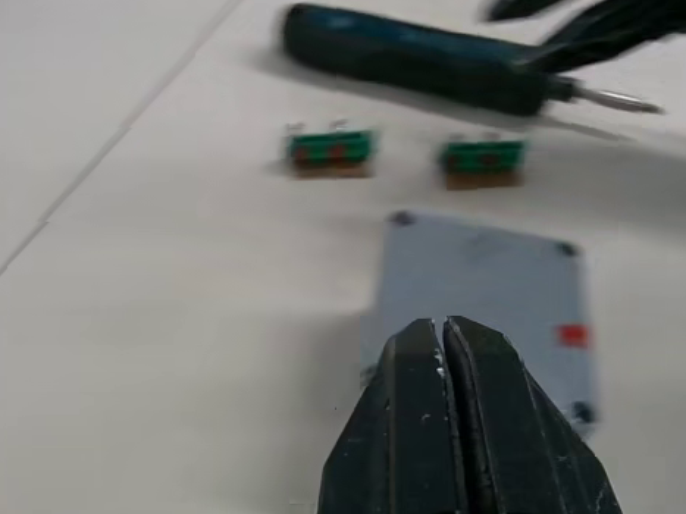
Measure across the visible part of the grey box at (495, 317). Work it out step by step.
True size: about 6.9 cm
Edges: (379, 287), (587, 341)
Size in pixels = sqrt((587 - 379)^2 + (341 - 287)^2) = 215 px
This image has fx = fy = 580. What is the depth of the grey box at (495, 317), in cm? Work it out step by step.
Distance from the camera = focal length * true size / size in pixels = 580 * 6.9 / 215 = 18.6 cm
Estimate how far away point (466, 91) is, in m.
0.33
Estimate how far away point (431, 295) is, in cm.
19.2
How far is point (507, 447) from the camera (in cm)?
6.3
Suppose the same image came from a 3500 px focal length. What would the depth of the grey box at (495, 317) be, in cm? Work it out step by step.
Distance from the camera = focal length * true size / size in pixels = 3500 * 6.9 / 215 = 112.3 cm
